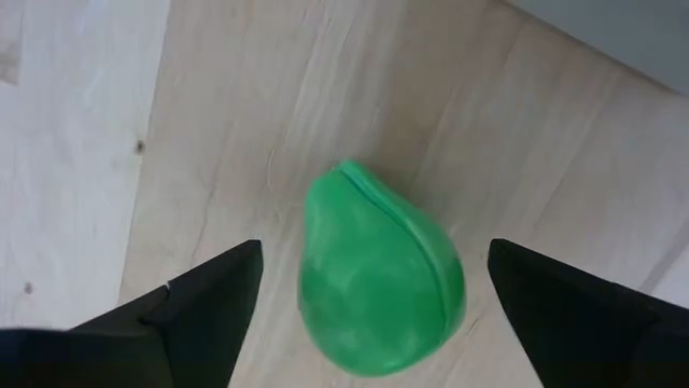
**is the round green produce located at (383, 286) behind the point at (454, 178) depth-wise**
no

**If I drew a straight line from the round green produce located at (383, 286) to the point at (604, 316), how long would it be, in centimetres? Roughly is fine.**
5cm

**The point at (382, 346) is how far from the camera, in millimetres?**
89mm

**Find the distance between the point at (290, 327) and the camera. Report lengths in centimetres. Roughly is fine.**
14cm

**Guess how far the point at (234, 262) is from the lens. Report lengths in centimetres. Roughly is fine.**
9cm

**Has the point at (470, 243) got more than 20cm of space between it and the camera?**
no

